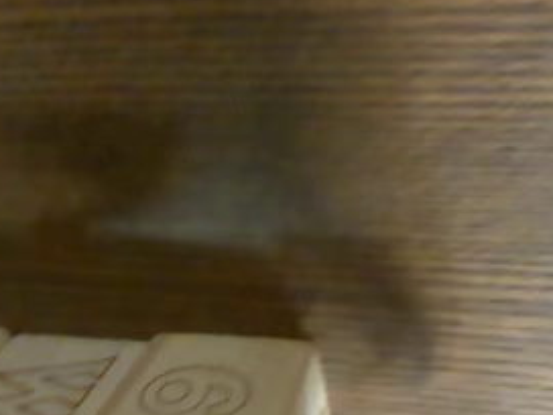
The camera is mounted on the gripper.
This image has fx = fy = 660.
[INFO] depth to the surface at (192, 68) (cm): 9.3
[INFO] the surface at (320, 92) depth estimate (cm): 8.9
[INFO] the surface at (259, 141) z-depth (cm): 9.5
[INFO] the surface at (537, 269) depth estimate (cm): 9.0
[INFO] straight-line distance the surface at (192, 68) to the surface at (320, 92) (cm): 1.8
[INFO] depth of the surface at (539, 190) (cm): 8.5
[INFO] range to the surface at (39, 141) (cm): 10.7
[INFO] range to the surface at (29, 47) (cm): 10.0
